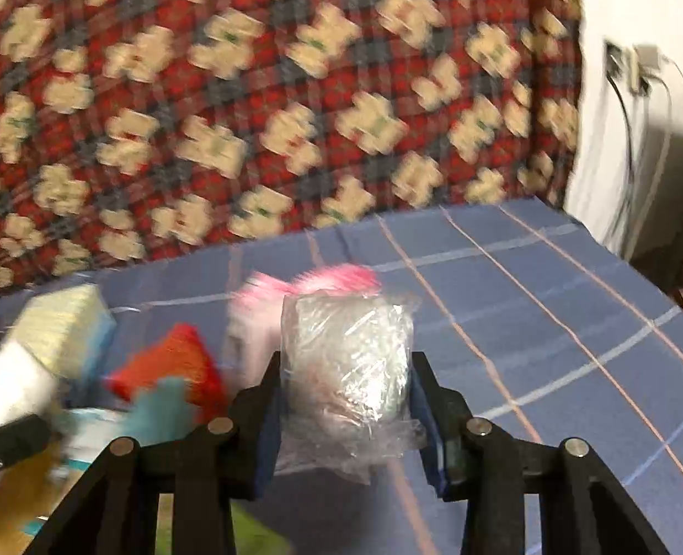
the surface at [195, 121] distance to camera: 0.313 meters.
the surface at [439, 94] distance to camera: 0.357 meters.
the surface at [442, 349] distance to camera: 0.240 meters.
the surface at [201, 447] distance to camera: 0.068 meters.
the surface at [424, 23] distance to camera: 0.300 meters.
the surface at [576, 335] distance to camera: 0.231 meters.
